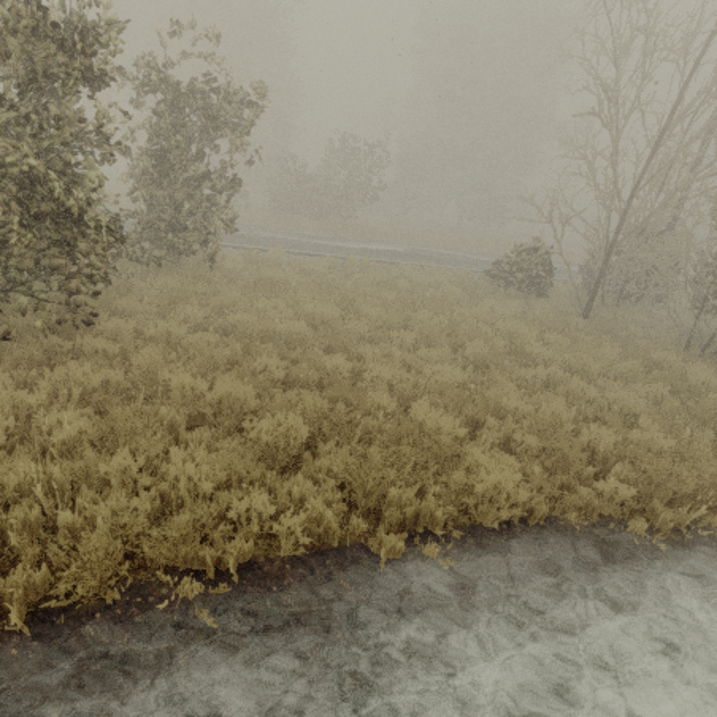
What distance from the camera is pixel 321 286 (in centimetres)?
1308

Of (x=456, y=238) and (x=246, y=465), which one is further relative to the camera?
(x=456, y=238)

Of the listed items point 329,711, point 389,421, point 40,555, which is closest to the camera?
point 329,711

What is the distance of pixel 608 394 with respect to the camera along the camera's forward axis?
8.79 meters

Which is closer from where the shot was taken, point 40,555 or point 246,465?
point 40,555

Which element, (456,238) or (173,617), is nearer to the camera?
(173,617)

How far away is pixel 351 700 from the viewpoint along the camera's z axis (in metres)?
3.52

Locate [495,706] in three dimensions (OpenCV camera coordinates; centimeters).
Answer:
(101, 258, 371)

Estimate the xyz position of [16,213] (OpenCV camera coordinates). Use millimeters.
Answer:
(-4177, -1765, 6125)

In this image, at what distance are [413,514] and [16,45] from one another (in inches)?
246

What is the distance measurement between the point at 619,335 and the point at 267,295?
9.79m

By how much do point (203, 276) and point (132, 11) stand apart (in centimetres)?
3499

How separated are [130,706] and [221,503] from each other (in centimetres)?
173

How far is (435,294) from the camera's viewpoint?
13952 mm

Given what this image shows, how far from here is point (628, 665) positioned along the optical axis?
14.0 feet

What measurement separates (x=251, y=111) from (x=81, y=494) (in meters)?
9.03

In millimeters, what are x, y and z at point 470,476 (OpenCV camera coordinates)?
(1203, 1283, 5486)

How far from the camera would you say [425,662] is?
391 cm

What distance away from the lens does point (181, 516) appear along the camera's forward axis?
396cm

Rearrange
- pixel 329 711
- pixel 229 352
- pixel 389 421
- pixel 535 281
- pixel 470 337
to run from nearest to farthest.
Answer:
pixel 329 711
pixel 389 421
pixel 229 352
pixel 470 337
pixel 535 281

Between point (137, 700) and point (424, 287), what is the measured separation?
13511mm
